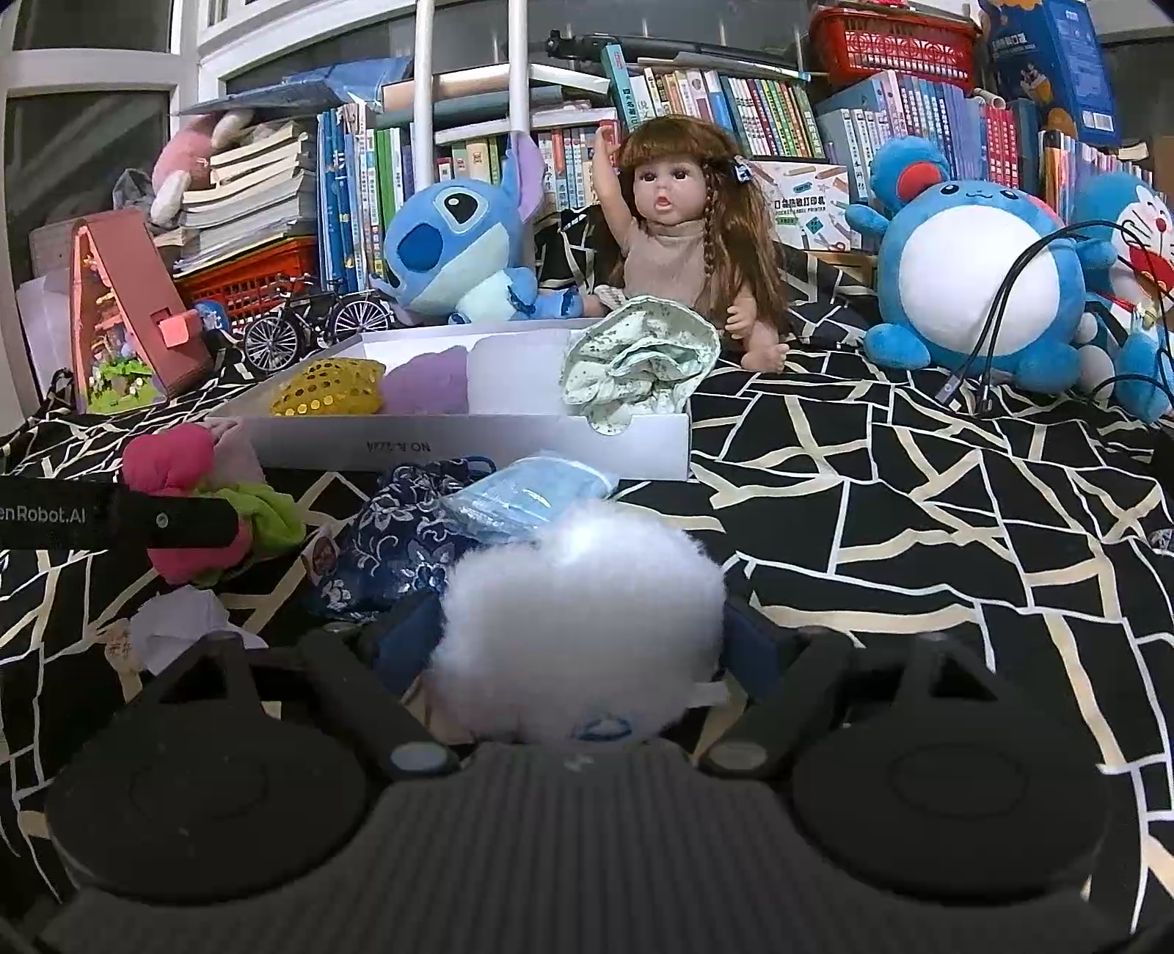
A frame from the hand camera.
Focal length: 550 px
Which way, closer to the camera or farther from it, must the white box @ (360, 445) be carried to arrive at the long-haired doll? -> farther
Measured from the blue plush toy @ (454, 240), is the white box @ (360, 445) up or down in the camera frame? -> down
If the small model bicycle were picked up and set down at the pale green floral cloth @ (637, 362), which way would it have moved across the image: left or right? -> right
